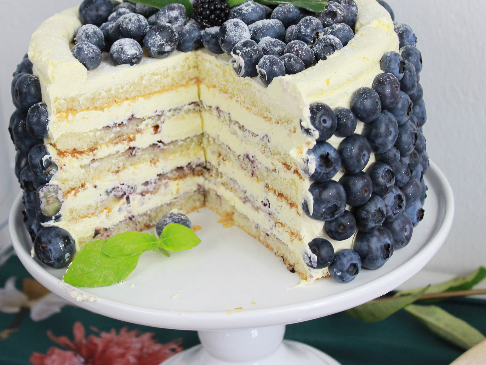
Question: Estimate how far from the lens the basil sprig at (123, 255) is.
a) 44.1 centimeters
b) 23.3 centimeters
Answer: a) 44.1 centimeters

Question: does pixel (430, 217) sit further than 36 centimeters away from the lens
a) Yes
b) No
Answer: a) Yes

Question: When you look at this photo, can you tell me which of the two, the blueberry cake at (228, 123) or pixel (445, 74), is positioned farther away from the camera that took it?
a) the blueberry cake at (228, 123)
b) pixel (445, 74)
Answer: b) pixel (445, 74)

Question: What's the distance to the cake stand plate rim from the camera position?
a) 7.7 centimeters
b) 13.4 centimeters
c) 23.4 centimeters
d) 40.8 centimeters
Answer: d) 40.8 centimeters

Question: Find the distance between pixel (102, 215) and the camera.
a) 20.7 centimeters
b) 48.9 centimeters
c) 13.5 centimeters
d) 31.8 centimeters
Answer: b) 48.9 centimeters

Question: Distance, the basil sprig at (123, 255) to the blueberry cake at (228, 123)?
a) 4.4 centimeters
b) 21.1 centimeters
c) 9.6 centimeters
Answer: c) 9.6 centimeters

